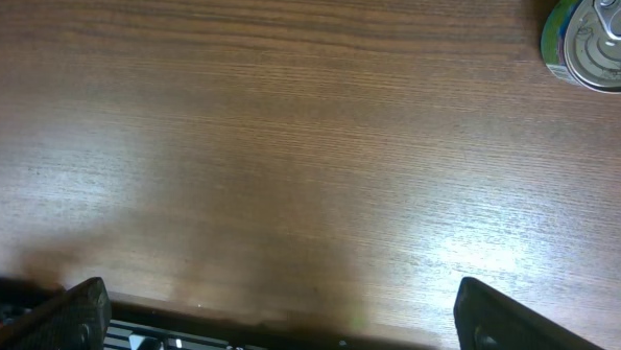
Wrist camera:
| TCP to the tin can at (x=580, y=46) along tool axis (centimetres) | 15.7 |
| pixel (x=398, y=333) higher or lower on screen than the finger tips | lower |
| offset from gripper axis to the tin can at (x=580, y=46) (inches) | 7.4 to the right, 2.1 up |
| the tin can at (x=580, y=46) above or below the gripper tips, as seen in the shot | above |
